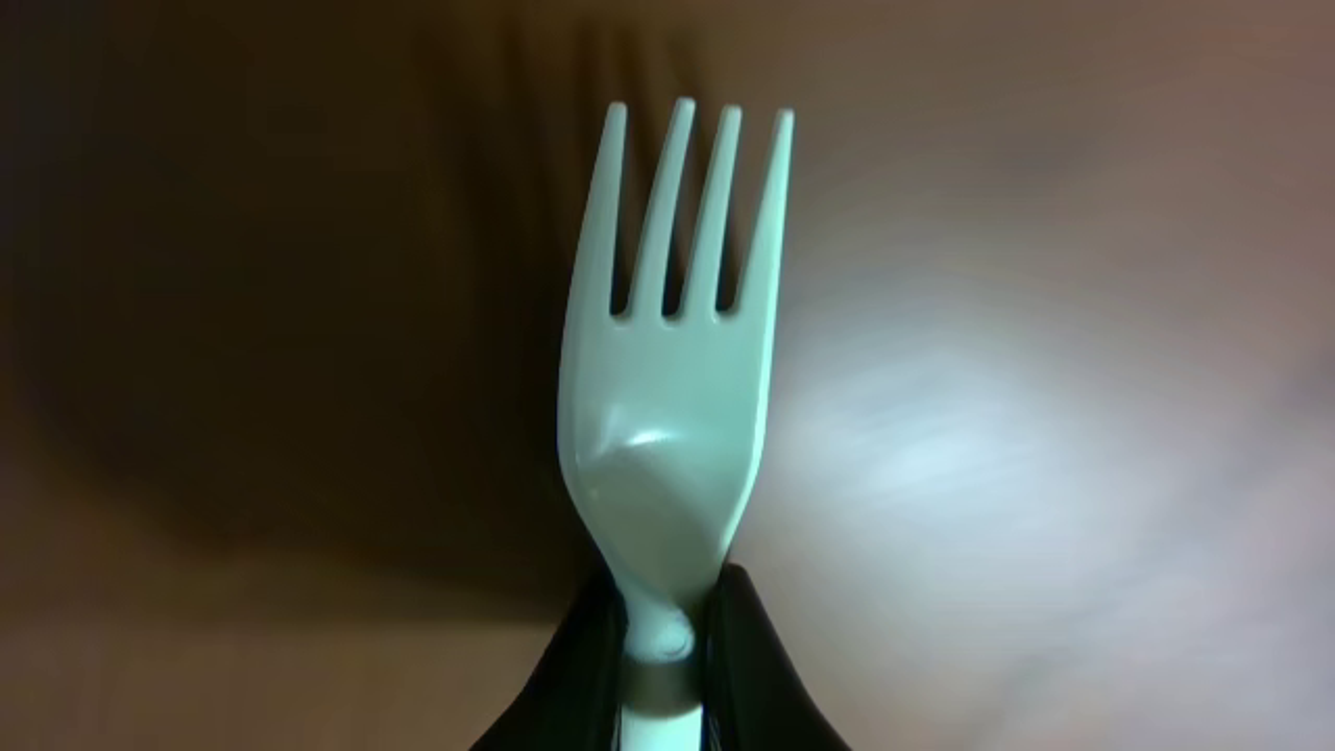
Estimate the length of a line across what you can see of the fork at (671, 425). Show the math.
Actual span ≈ 2.5 cm
Edge pixels: (557, 414), (763, 435)
Span in the image = sqrt((763 - 557)^2 + (435 - 414)^2) = 207 px
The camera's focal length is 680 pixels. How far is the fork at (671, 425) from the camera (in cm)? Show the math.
Distance = focal length * actual span / span in the image = 680 * 2.5 / 207 = 8.2 cm
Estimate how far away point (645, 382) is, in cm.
7.8
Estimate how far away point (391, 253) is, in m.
0.082
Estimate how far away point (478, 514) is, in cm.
9.4
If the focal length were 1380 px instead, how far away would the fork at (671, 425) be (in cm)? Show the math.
Distance = focal length * actual span / span in the image = 1380 * 2.5 / 207 = 16.7 cm
